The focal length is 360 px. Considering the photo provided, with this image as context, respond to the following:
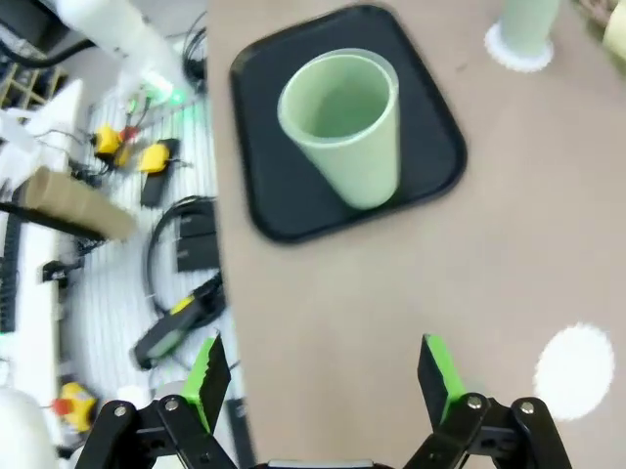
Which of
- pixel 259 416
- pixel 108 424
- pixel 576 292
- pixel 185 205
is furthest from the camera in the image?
pixel 185 205

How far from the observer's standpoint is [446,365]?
106 millimetres

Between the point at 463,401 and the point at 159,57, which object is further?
the point at 159,57

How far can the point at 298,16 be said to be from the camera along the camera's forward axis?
42.8 centimetres

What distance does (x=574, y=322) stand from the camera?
26.3 centimetres

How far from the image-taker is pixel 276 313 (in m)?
0.382

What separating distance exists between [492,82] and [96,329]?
78.1 cm

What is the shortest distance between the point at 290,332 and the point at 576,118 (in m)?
0.398

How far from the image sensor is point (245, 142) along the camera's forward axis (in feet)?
1.369

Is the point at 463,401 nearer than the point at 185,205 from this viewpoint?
Yes

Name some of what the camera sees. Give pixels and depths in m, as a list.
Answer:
- tray cup [342,121]: 0.266 m
- bare coaster [577,371]: 0.251 m

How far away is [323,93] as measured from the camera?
239mm

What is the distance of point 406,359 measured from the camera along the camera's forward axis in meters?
0.322

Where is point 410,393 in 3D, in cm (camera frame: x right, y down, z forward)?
(10.3, 14.3, 31.4)

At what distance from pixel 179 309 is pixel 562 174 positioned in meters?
0.529

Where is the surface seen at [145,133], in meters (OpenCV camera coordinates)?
(-0.316, -0.223, 0.642)

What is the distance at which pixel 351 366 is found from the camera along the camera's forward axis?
0.342 metres

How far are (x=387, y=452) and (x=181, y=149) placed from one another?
56.3 cm
